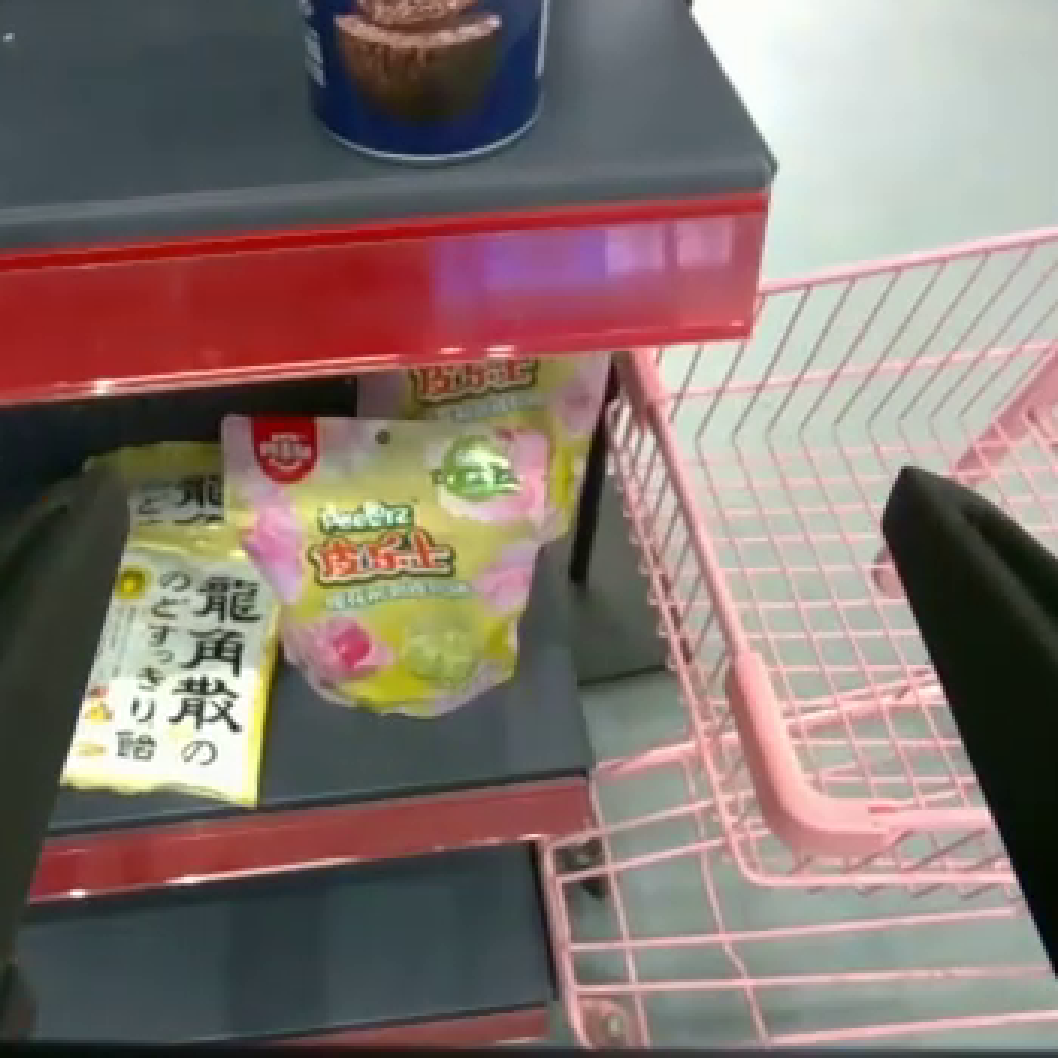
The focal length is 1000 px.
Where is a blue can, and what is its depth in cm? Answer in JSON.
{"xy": [424, 52], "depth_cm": 24.1}
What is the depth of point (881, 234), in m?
1.817
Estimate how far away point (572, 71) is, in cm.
29.1
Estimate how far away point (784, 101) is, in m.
2.058
